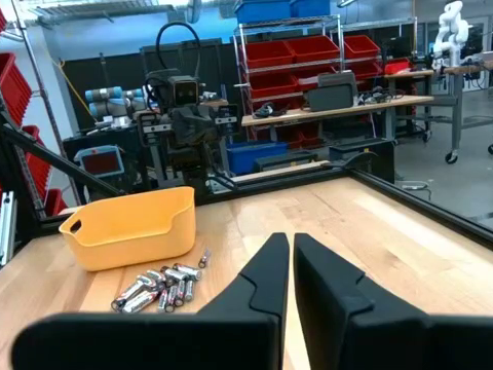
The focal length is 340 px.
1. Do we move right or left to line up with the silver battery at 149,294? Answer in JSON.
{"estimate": "left"}
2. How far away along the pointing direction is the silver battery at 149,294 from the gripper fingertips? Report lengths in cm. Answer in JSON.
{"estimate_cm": 25.0}
